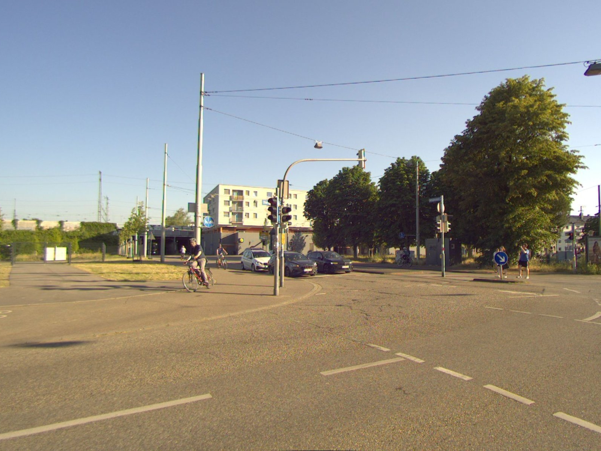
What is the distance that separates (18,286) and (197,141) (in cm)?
1034

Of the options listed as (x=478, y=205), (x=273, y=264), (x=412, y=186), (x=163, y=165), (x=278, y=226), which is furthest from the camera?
(x=412, y=186)

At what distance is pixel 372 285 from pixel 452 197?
25.5 meters

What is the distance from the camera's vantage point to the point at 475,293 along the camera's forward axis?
11146mm

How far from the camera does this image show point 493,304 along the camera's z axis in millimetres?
9063

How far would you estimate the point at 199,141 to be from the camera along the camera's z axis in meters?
20.5

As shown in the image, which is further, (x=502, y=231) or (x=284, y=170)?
(x=502, y=231)

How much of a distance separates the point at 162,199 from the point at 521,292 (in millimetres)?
29860

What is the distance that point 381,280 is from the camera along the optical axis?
16568mm

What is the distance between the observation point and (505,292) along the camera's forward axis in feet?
36.6

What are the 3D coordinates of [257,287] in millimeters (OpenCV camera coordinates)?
(-1555, 2201, 13704)

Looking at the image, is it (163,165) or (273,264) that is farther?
(163,165)

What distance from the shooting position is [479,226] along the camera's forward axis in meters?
35.1

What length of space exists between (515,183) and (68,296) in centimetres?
2870

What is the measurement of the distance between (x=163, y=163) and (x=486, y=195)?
29235 millimetres

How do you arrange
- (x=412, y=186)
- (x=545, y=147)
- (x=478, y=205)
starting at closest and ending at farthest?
1. (x=545, y=147)
2. (x=478, y=205)
3. (x=412, y=186)

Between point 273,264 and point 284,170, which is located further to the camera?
point 284,170

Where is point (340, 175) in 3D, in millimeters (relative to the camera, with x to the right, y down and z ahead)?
(5989, -7142, 55134)

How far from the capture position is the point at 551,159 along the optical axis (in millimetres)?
28610

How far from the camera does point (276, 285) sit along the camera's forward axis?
1445 centimetres

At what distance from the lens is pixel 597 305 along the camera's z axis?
8.58 metres

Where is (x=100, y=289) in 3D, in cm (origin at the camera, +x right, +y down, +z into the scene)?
(-653, 204, 1255)

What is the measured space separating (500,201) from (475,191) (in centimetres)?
259
